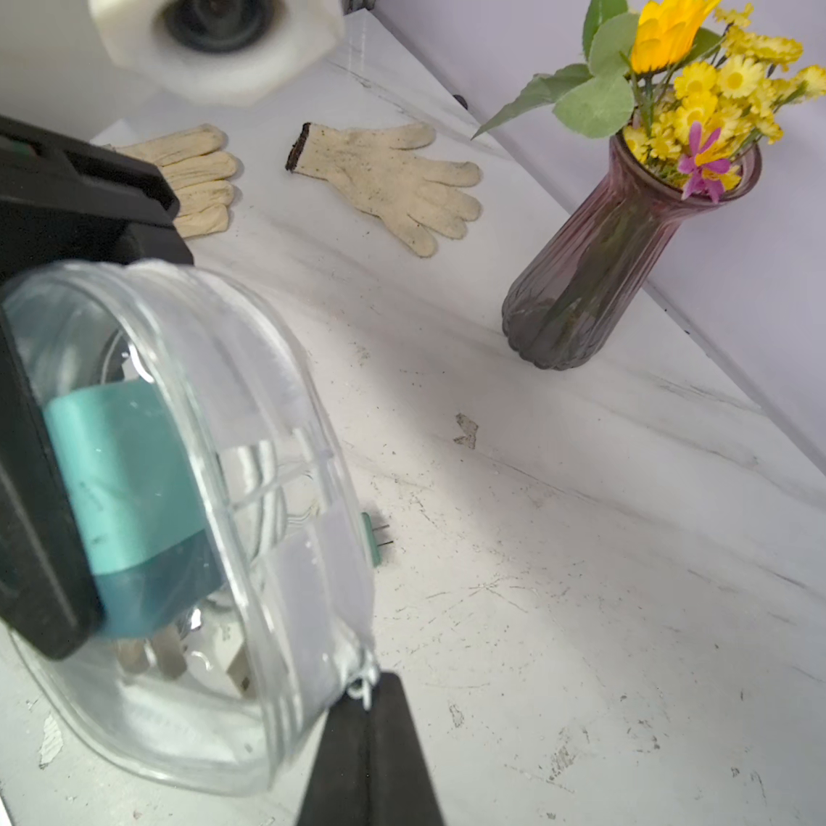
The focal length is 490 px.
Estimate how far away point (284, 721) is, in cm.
8.2
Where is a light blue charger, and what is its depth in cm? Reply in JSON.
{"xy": [127, 490], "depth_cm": 9.0}
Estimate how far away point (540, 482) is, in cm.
45.1
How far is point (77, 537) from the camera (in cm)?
9.1
